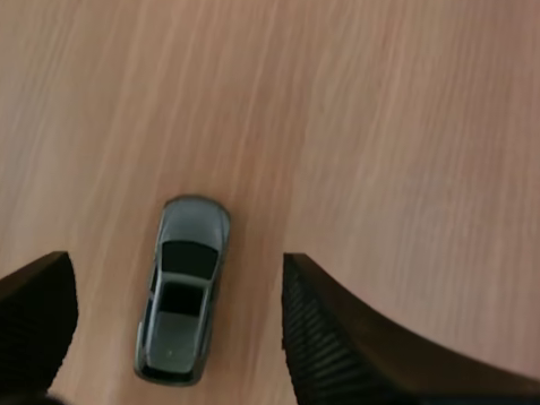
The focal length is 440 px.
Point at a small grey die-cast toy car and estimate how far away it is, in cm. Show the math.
Position in the image: (176, 326)
Edges: (165, 384), (198, 197)
Size in the image = sqrt((198 - 165)**2 + (384 - 197)**2) = 190 px
Physical size ~ 6.6 cm
Depth = focal length * physical size / size in the image = 440 * 6.6 / 190 = 15.3 cm
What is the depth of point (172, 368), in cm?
14.8
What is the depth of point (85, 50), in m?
0.185
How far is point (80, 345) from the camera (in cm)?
16.9
